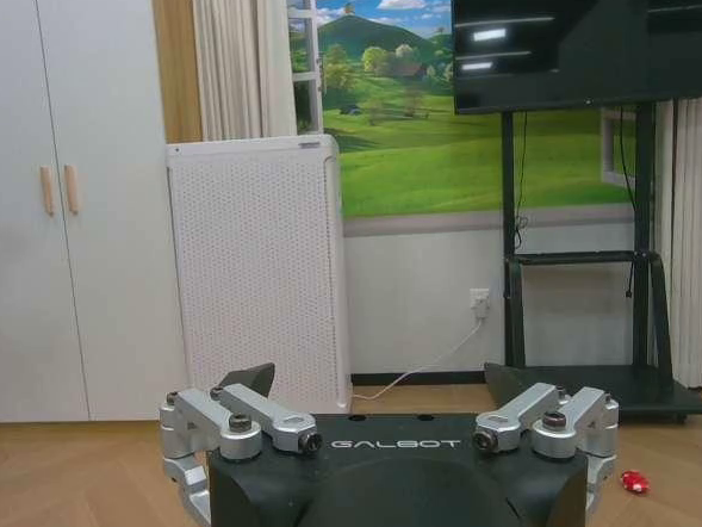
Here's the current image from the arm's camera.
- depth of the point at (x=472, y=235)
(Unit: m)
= 2.022
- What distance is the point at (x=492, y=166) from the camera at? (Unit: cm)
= 198.0
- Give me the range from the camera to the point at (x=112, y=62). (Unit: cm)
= 158.8
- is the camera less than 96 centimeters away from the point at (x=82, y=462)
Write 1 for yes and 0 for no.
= 0
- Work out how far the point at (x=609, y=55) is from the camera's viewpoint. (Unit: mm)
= 1668
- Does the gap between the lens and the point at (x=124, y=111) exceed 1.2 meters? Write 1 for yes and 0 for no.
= 1
